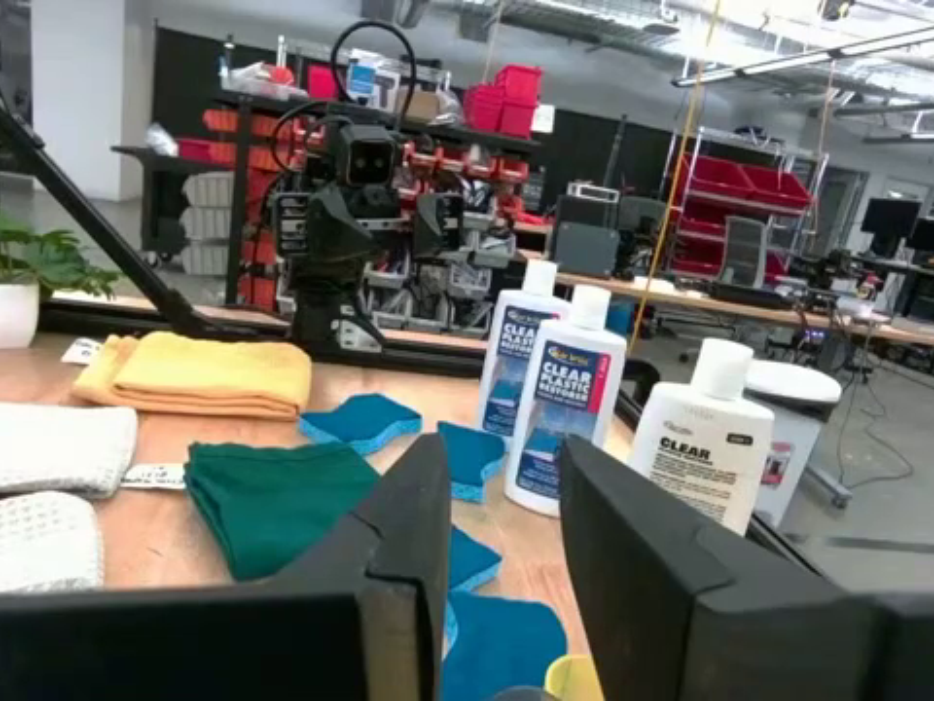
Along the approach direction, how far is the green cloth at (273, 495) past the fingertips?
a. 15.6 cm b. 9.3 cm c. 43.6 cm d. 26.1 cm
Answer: d
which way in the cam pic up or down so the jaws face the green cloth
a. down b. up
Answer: a
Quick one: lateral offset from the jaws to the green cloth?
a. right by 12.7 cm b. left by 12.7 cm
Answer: b
